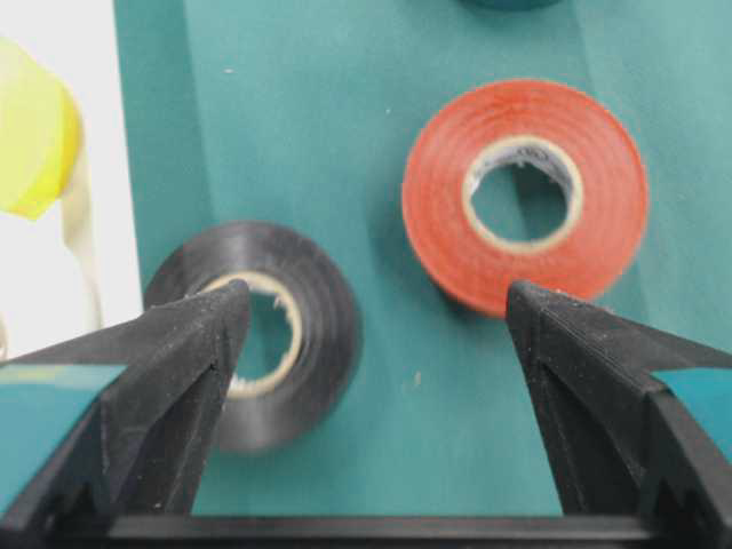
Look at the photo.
Question: Of the two, the point at <108, 340> and the point at <221, 443>, which is closest to the camera?
Answer: the point at <108, 340>

Question: Of the two, the point at <365, 277> and the point at <690, 453>, which is closest to the camera?
Answer: the point at <690, 453>

Question: Camera distance of the point at <294, 324>?
Answer: about 8.7 inches

Question: Give me the depth of the point at <381, 328>.
Answer: about 9.3 inches

